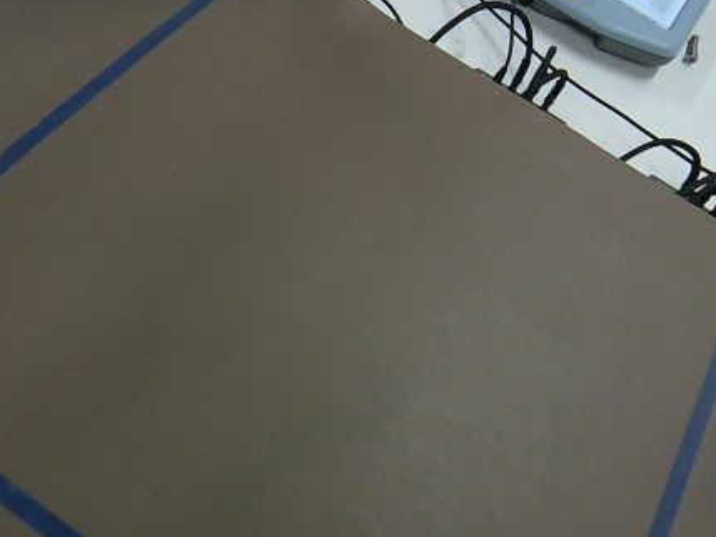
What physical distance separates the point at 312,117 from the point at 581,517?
278 mm

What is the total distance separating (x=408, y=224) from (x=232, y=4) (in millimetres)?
199

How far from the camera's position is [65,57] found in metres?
0.459

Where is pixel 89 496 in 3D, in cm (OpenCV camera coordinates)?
(-12.0, 10.2, 33.8)

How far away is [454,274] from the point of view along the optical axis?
45.5cm

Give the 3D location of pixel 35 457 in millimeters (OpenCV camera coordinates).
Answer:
(-145, 86, 340)

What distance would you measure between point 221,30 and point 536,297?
0.265 metres

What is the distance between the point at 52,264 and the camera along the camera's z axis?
38.9 cm

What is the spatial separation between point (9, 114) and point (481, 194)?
28.6 centimetres

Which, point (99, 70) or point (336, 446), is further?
point (99, 70)

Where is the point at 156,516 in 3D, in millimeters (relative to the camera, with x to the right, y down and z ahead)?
(-91, 112, 342)

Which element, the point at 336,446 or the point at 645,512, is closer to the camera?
the point at 336,446

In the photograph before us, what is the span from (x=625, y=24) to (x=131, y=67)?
492mm

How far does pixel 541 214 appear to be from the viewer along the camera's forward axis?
19.56 inches

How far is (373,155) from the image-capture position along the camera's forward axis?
48.5 centimetres

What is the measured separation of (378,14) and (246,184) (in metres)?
0.186

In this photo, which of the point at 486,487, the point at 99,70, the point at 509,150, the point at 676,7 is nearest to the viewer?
the point at 486,487

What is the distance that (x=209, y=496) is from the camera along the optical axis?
0.353m

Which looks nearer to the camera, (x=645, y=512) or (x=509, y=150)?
(x=645, y=512)

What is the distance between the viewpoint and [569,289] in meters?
0.472

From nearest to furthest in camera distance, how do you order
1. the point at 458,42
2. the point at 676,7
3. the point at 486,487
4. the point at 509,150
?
the point at 486,487, the point at 509,150, the point at 458,42, the point at 676,7

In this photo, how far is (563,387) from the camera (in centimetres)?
43.6

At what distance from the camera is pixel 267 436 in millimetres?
375
